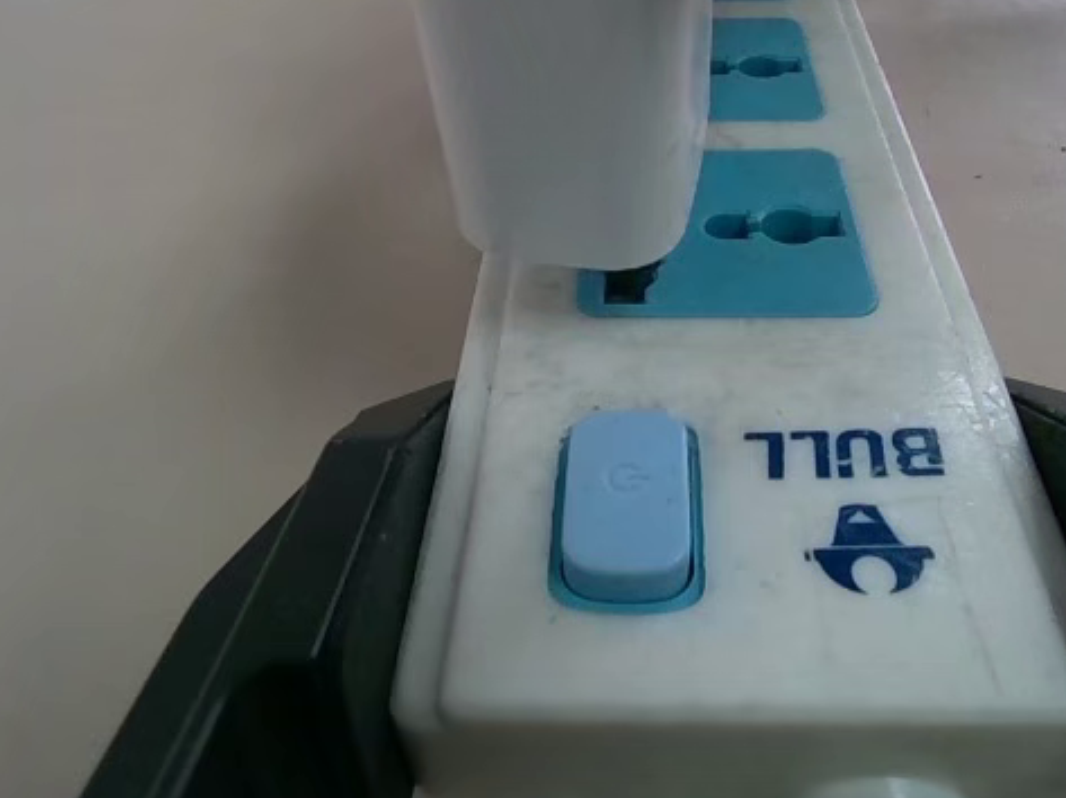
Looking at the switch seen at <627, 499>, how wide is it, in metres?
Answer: 0.011 m
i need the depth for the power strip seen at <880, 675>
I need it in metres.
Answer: 0.067 m
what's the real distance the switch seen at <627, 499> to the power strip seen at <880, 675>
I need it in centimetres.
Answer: 2.4 cm
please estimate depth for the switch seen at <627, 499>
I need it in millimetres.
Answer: 76 mm
